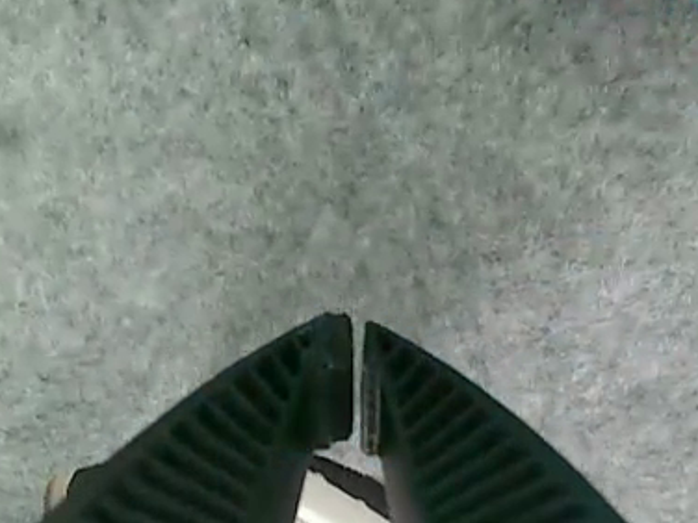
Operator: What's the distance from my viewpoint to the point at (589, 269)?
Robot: Its depth is about 21.3 cm.
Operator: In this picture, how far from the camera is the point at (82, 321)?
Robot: Close to 23.6 cm.
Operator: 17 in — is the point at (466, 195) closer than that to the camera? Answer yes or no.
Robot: Yes.
